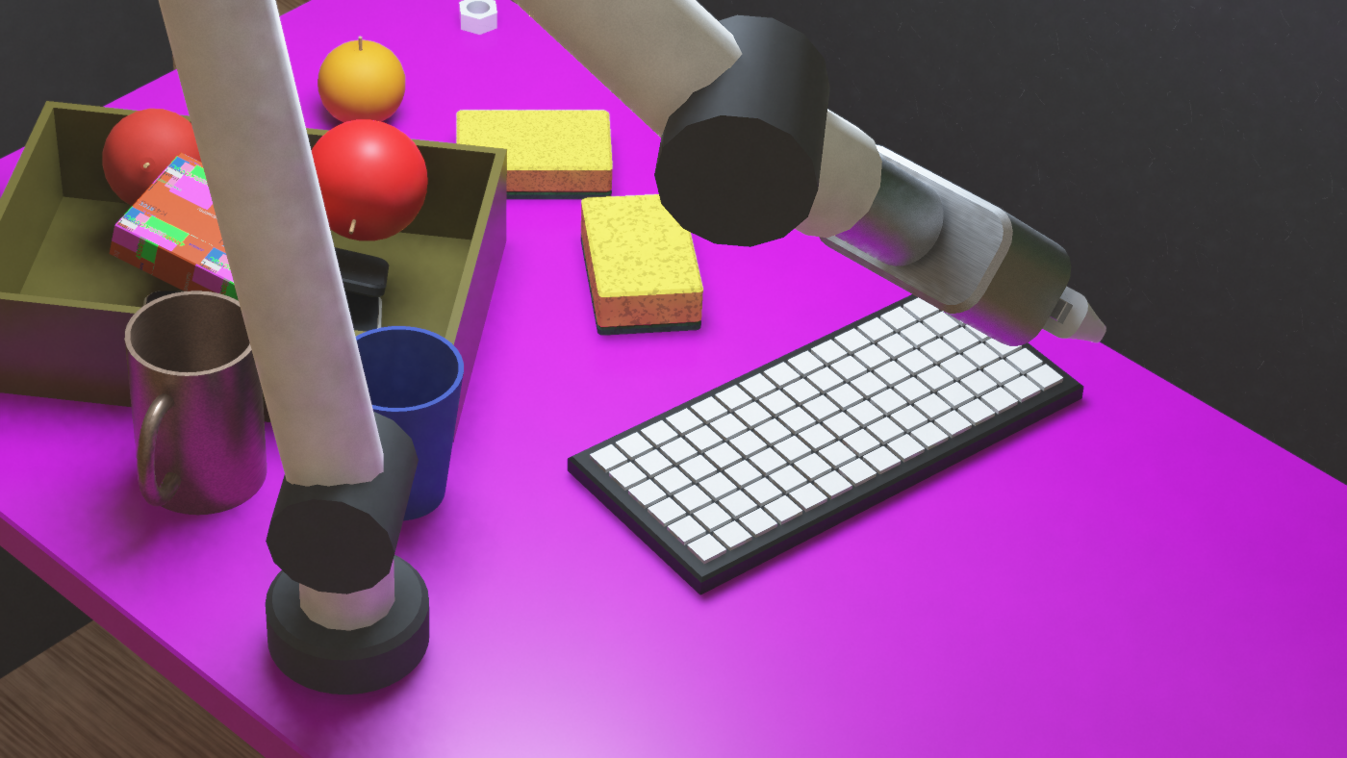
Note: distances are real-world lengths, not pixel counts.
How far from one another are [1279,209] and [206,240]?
0.758 m

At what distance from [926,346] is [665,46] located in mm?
660

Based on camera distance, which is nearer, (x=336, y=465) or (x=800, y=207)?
(x=800, y=207)

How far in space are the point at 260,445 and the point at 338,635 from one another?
0.168m

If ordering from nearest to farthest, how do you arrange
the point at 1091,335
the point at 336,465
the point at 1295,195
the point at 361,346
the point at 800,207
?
1. the point at 800,207
2. the point at 1091,335
3. the point at 336,465
4. the point at 361,346
5. the point at 1295,195

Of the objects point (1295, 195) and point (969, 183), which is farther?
point (969, 183)

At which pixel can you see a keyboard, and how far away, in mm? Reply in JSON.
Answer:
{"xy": [817, 438], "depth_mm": 1869}

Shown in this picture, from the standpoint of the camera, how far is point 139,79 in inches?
102.94

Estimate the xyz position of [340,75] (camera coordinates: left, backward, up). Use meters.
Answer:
(0.224, -2.083, 0.204)

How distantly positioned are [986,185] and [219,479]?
2.531 ft

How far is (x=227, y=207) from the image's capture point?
5.006ft

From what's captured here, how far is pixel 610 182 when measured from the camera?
205.8 centimetres

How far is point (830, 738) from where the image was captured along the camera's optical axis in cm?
170.6

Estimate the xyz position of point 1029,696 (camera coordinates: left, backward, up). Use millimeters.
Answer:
(-199, -1736, -178)

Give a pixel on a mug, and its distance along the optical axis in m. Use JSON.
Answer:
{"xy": [195, 412], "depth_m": 1.769}

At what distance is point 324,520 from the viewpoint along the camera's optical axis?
163.7 centimetres

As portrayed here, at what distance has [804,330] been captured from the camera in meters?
1.972

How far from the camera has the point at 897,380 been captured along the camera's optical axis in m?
1.912

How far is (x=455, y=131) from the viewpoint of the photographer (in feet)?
6.953
